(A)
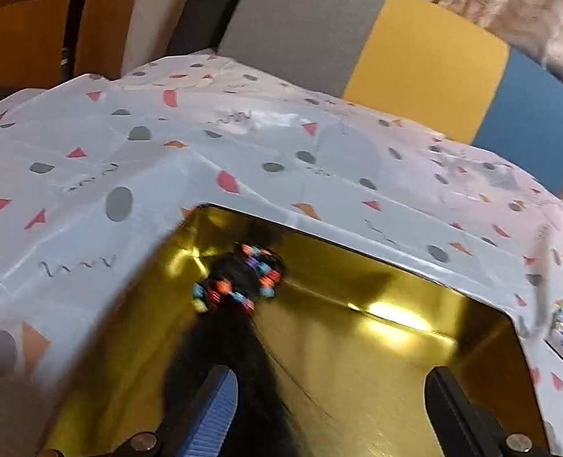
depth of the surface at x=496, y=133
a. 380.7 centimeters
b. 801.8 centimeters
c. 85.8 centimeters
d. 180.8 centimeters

c

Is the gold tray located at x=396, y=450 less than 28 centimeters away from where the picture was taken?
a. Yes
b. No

a

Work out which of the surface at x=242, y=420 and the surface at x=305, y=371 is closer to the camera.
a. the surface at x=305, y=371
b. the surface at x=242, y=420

b

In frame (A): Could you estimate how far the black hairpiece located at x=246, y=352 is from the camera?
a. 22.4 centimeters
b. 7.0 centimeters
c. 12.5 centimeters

a

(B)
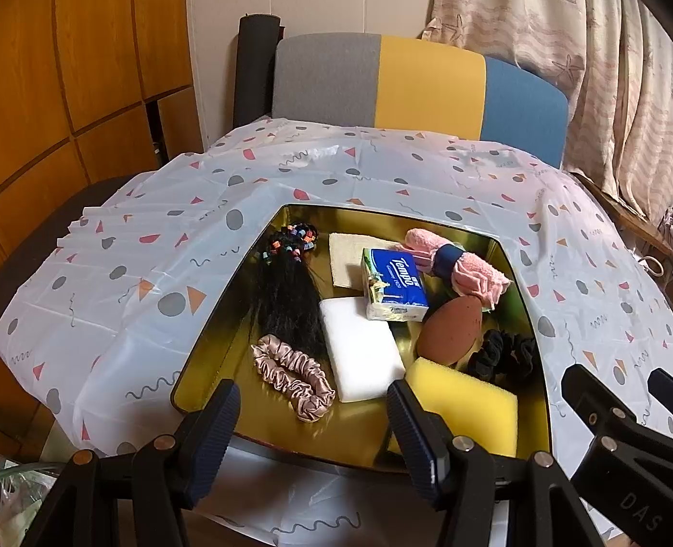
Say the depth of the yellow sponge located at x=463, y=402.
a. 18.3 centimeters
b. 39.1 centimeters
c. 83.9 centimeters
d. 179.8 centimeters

a

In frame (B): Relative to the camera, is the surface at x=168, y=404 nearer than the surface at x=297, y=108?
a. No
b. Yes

b

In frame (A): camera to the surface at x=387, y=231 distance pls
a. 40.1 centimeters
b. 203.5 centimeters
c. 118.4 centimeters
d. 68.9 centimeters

a

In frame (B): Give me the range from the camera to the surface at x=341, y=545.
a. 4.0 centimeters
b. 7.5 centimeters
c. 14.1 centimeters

c

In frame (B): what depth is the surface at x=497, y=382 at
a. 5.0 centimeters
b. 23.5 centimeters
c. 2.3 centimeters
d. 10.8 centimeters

b

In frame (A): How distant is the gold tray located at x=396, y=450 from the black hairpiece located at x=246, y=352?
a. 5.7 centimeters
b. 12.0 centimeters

b

